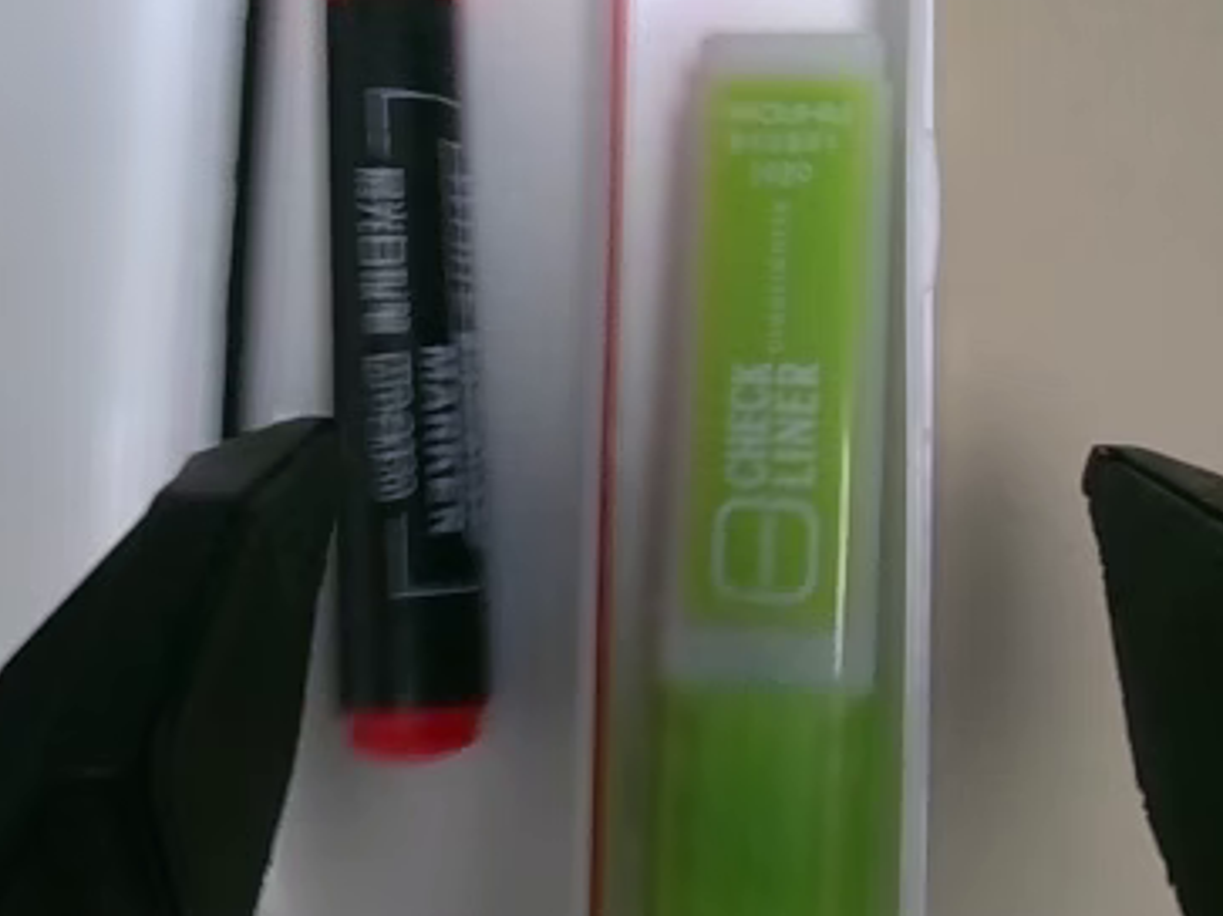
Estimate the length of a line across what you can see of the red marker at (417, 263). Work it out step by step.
True size ≈ 1.6 cm
Endpoints: (333, 265), (468, 262)
Apparent size = sqrt((468 - 333)^2 + (265 - 262)^2) = 135 px
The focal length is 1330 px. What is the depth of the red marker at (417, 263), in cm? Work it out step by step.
Distance = focal length * true size / apparent size = 1330 * 1.6 / 135 = 15.8 cm
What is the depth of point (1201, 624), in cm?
9.9
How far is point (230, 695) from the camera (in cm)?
9.3
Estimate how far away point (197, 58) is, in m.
0.166
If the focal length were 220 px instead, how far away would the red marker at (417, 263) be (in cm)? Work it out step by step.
Distance = focal length * true size / apparent size = 220 * 1.6 / 135 = 2.6 cm
